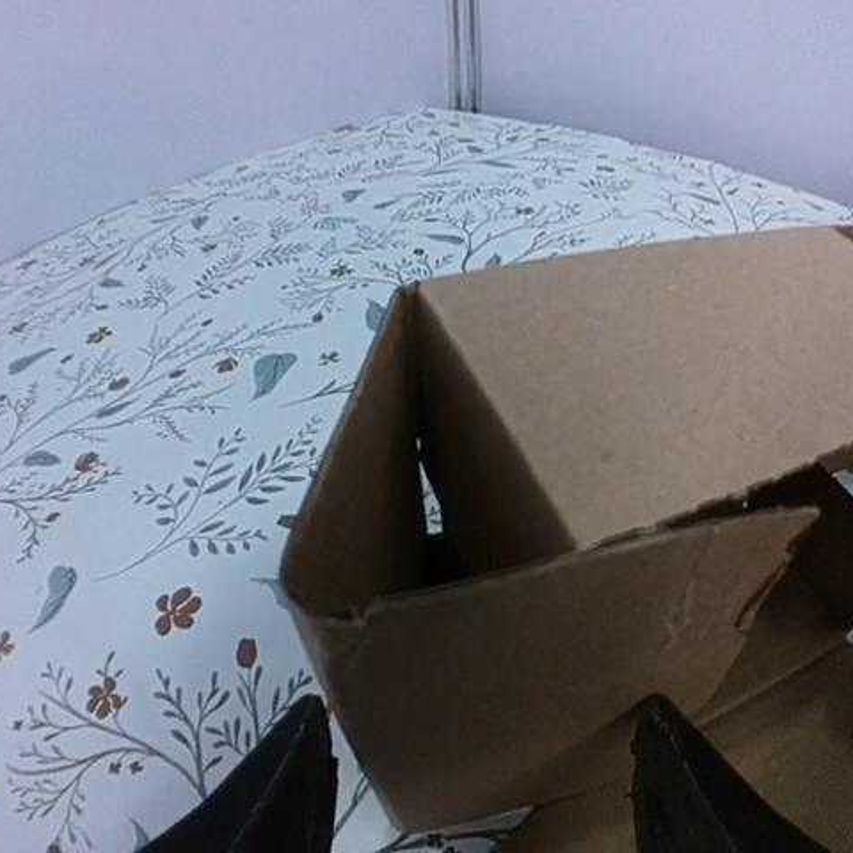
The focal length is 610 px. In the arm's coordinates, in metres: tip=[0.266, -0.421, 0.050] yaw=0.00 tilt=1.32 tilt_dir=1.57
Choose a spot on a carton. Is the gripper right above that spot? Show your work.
Carton: pixel (626, 422)
Going straight down, the gripper lands at: (483, 730)
Error right in the picture ≈ 0.018 m
Error up in the picture ≈ 0.020 m
Picture right, in the arm's axes = (cos(yaw), sin(yaw)) = (cos(0.00), sin(0.00)) = (1.000, 0.000)
Picture up, in the arm's axes = (-sin(yaw), cos(yaw)) = (0.000, 1.000)
Move = error right * picture right + error up * picture up = 0.018 * (1.000, 0.000) + 0.020 * (0.000, 1.000) = (0.018, 0.020) m
Goal = tip + move = (0.266, -0.421) + (0.018, 0.020) = (0.284, -0.401) m
Distance to move = sqrt(0.018^2 + 0.020^2) = 0.027 m
Lined up (within 0.02 m)? 0.027 >= 0.02, so no
